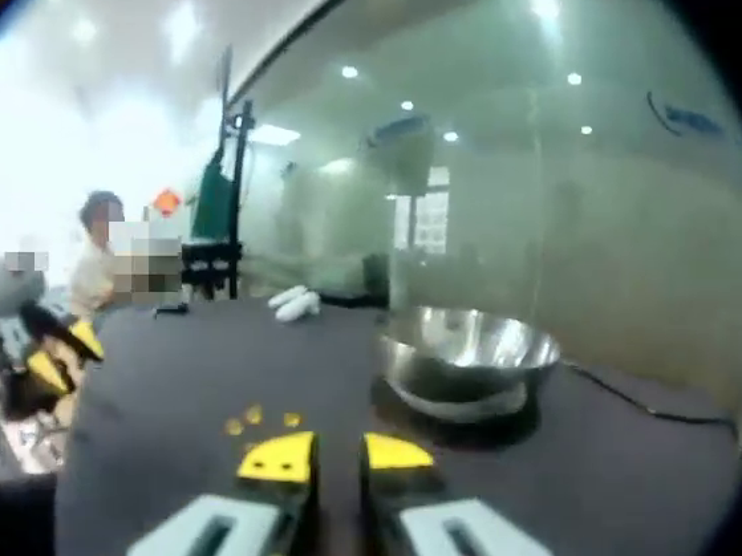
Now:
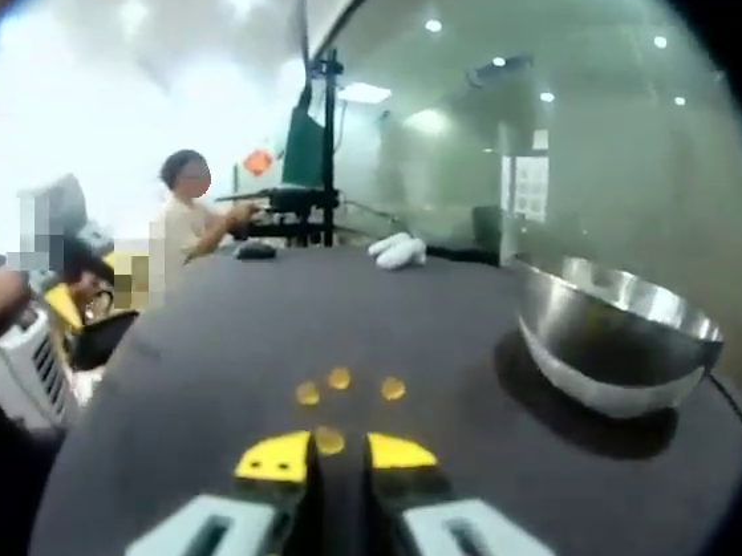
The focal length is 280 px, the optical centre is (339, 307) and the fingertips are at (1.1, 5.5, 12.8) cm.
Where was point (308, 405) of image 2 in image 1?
[235, 435]
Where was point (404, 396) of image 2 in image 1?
[299, 424]
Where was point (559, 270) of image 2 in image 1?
[414, 322]
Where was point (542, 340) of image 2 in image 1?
[396, 380]
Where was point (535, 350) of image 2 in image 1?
[393, 387]
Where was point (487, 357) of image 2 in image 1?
[365, 390]
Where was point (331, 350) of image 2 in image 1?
[245, 395]
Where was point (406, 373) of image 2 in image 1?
[301, 408]
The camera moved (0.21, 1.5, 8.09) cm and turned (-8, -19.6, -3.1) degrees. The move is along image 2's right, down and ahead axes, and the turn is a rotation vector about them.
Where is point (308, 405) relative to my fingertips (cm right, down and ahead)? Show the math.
In image 1: (235, 435)
Lens distortion: too large to triangulate
Depth ≈ 16.7 cm
Right of the camera ≈ -1.9 cm
Down from the camera ≈ 6.1 cm
Offset = (right, down, depth) - fingertips = (-1.9, 6.1, 16.7) - (1.1, 5.5, 12.8) = (-3.0, 0.6, 3.9) cm
Would closing now pinch that exact spot? no
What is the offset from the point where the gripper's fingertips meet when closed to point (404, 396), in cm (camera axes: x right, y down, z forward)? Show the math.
In image 1: (299, 424)
Lens distortion: too large to triangulate
Depth ≈ 17.6 cm
Right of the camera ≈ 4.3 cm
Down from the camera ≈ 5.9 cm
Offset = (right, down, depth) - fingertips = (4.3, 5.9, 17.6) - (1.1, 5.5, 12.8) = (3.2, 0.4, 4.8) cm
Would closing now pinch that exact spot? no
